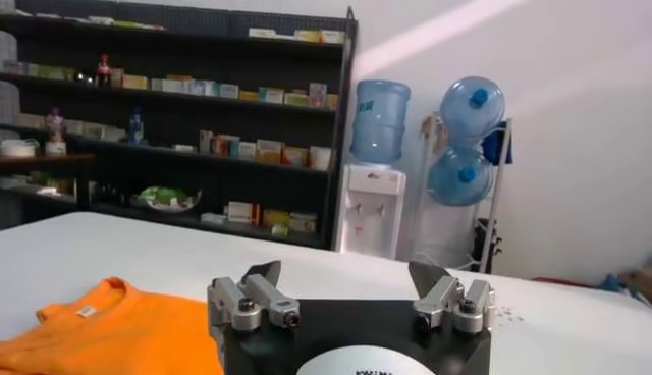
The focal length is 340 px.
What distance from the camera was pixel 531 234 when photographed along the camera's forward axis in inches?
73.81

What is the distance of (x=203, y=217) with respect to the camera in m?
1.891

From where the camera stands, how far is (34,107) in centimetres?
219.7

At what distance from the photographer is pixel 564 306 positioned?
0.578 meters

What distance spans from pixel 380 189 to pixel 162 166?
138.7 cm

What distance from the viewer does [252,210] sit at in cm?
195.9

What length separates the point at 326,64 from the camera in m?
1.855

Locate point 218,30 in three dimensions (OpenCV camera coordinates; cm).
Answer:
(-63.8, -91.9, 191.9)

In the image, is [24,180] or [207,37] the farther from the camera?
[24,180]

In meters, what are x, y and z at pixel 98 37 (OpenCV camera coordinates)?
(-1.346, -0.891, 1.941)

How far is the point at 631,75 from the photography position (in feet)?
5.501

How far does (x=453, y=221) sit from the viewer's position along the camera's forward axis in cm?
190.7

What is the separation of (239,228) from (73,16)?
5.562 ft

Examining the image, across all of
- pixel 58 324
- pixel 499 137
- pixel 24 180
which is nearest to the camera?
pixel 58 324

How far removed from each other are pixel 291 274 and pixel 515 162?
167.0cm

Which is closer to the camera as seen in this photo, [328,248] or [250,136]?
[328,248]

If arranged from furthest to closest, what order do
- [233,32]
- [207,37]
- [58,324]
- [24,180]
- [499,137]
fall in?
[24,180] > [233,32] > [207,37] > [499,137] > [58,324]

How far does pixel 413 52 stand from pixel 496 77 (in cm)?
46.0

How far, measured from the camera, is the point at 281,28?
6.096 feet

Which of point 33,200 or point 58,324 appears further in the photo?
point 33,200

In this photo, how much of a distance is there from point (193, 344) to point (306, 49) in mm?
1601

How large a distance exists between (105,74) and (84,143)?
50.8 cm

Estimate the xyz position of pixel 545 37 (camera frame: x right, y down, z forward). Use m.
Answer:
(1.100, -0.783, 1.705)
